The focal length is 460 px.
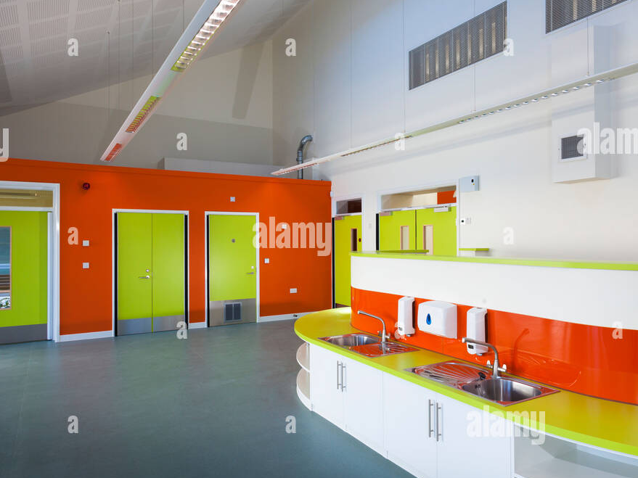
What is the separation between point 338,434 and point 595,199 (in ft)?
13.4

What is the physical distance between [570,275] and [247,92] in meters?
10.9

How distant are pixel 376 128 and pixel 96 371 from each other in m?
6.52

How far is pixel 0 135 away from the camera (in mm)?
9278

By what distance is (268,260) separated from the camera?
964cm

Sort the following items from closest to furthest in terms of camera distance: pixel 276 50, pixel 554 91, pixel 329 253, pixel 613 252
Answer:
pixel 554 91, pixel 613 252, pixel 329 253, pixel 276 50

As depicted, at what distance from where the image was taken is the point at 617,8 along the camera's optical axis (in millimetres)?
5501

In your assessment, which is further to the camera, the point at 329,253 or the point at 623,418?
the point at 329,253

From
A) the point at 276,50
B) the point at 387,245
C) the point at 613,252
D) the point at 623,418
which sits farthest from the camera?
the point at 276,50

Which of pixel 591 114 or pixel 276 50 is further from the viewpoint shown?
pixel 276 50

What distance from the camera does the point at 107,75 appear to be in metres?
9.14

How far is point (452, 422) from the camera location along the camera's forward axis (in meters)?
2.73

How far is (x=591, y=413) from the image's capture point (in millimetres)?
2370

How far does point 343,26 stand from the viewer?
10193 millimetres

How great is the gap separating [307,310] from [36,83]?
6691 mm

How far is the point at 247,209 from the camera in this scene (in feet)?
30.7

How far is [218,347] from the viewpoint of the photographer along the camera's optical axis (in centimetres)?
702

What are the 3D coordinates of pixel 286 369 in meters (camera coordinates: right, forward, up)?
(-0.43, 5.80, -1.70)

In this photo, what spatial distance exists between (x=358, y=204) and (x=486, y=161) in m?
3.44

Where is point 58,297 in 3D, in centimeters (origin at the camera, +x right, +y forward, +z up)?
(-431, 726, -97)

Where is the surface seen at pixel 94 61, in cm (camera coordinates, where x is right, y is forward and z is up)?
(-382, 777, 300)

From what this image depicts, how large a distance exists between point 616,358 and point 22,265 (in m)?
7.92

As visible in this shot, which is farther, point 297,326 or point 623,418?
point 297,326
